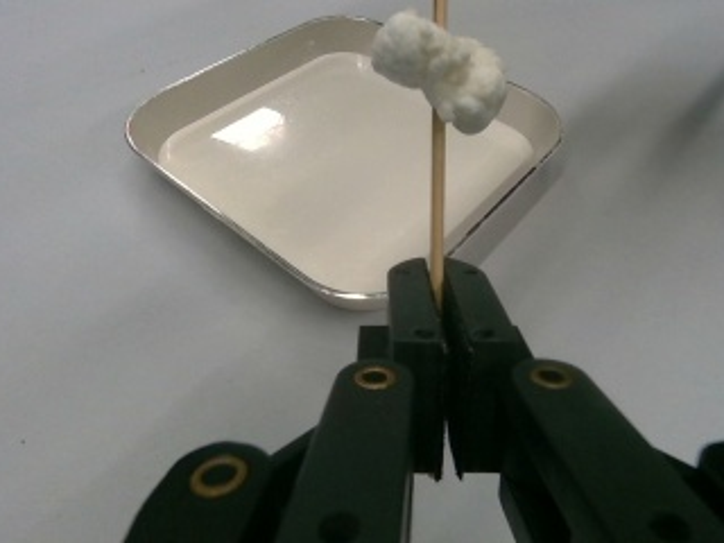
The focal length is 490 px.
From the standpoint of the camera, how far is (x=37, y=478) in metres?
0.138

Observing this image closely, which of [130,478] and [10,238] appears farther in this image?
[10,238]

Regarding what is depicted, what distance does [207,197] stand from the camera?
0.669 ft

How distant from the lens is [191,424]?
149mm

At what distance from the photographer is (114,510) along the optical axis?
0.134 metres

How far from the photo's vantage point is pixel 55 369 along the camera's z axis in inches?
6.23

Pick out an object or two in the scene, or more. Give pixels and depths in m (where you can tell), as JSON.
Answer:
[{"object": "shallow white tray", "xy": [240, 170], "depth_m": 0.214}, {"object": "thin wooden skewer", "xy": [440, 159]}, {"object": "white worktop", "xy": [37, 340], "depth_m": 0.164}]

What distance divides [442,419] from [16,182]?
0.214 metres

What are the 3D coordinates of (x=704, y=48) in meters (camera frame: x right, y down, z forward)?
(0.220, -0.143, 0.304)

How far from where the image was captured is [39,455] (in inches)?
5.60

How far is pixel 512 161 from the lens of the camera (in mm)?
226

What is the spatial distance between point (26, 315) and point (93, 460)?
0.201 ft

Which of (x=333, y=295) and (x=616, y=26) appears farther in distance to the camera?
(x=616, y=26)

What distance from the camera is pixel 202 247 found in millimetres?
191

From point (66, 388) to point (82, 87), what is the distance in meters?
0.170

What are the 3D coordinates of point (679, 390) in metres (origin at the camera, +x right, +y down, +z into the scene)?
(0.106, 0.040, 0.159)

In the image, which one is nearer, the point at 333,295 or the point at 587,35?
the point at 333,295

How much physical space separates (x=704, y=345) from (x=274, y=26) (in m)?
0.280
